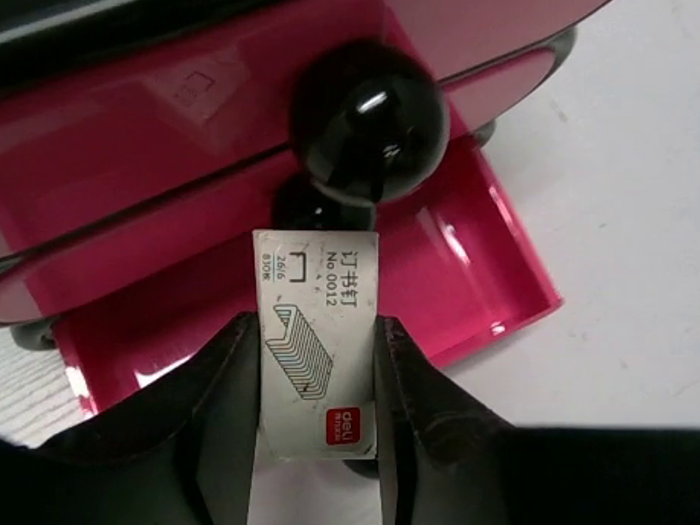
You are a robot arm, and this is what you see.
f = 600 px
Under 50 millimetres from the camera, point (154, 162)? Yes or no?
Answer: No.
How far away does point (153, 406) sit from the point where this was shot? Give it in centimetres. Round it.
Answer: About 9 centimetres.
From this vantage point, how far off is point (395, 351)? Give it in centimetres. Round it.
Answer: Close to 12 centimetres.
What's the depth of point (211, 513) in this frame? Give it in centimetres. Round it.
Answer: 9 centimetres from the camera.
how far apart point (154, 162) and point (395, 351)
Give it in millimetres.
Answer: Best guess: 58 millimetres.
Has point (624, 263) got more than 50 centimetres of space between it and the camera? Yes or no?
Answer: No.
